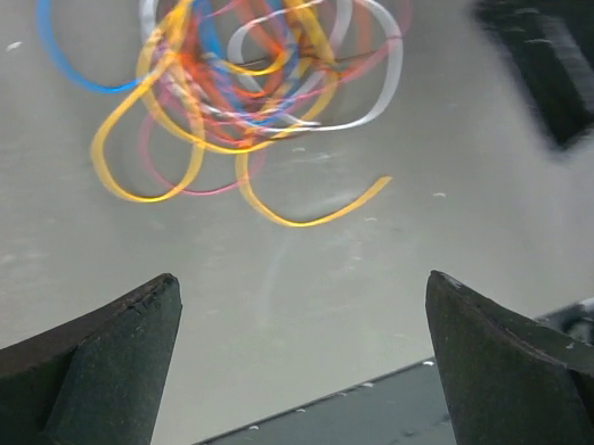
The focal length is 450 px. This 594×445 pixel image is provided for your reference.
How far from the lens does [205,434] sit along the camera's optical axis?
12.94 inches

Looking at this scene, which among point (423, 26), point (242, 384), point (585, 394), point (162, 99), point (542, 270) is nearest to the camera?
point (585, 394)

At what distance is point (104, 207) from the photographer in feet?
0.890

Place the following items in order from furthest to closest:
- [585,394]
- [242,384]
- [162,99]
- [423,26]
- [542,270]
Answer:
[542,270]
[242,384]
[423,26]
[162,99]
[585,394]

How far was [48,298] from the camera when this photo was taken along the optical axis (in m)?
0.276

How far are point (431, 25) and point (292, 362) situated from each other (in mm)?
255

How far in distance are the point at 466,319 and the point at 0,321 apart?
0.281 meters

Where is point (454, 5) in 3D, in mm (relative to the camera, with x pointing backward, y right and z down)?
(-292, 104, -144)

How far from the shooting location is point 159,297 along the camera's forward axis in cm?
12.7

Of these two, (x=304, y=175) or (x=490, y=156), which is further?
(x=490, y=156)

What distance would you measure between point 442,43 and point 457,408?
253mm

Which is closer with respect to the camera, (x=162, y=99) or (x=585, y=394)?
(x=585, y=394)

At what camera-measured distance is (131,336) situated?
0.352 feet

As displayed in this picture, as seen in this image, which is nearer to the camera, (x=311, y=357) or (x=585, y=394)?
(x=585, y=394)

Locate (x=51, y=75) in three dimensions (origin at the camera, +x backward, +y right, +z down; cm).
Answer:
(-24.7, -13.6, -8.2)

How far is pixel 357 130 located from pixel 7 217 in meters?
0.222

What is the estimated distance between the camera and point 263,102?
0.276 m

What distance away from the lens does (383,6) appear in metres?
0.281

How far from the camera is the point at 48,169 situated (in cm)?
25.8

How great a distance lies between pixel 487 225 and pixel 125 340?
30.5 cm

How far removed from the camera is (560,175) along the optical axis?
349 millimetres

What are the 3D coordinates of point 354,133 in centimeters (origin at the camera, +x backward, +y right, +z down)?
(-29.8, 3.8, -5.9)

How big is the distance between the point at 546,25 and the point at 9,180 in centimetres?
27.8
